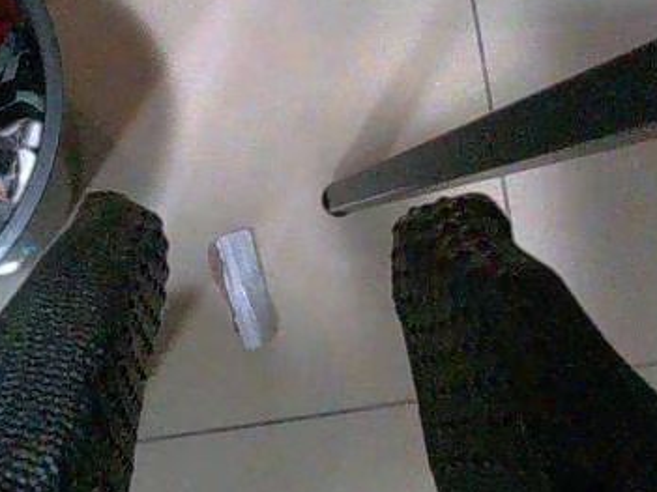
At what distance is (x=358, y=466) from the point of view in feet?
2.070

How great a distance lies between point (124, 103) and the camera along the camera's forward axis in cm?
59.3

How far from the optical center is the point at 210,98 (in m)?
0.604

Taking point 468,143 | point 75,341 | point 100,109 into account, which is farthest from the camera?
point 100,109

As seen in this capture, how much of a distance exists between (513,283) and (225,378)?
55.0cm

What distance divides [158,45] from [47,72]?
24.5 cm

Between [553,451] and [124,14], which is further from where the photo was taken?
[124,14]

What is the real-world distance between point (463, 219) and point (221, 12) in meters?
0.532

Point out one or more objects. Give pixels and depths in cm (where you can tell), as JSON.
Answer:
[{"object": "black table leg", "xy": [583, 116], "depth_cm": 23.1}, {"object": "black rubbish bin", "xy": [30, 42]}, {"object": "small white scrap", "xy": [242, 285], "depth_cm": 59.0}]

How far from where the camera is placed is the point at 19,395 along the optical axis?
0.061 m

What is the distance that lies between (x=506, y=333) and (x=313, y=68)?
568 mm

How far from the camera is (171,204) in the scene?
0.598m

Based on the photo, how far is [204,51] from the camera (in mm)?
603

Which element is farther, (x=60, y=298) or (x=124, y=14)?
(x=124, y=14)

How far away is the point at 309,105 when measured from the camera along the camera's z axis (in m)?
0.620

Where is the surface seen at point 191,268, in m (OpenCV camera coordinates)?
(-0.110, 0.018, 0.602)

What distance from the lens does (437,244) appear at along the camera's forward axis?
105mm

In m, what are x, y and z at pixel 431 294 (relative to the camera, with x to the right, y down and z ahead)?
(0.012, 0.006, 0.095)
